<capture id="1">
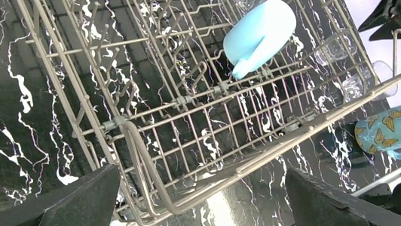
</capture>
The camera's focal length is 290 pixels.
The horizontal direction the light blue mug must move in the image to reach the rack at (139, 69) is left.
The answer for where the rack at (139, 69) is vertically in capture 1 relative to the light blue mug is down.
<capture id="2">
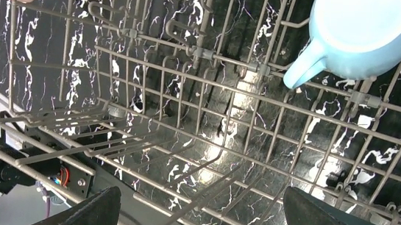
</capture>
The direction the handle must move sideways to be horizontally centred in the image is left.
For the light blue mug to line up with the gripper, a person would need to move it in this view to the left.
